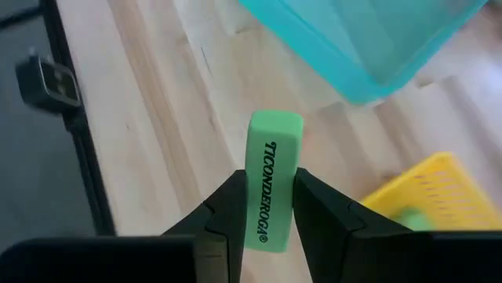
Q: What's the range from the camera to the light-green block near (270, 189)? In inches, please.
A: 3.9 inches.
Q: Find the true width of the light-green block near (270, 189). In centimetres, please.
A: 1.8 centimetres.
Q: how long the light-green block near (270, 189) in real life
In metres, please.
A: 0.057 metres.
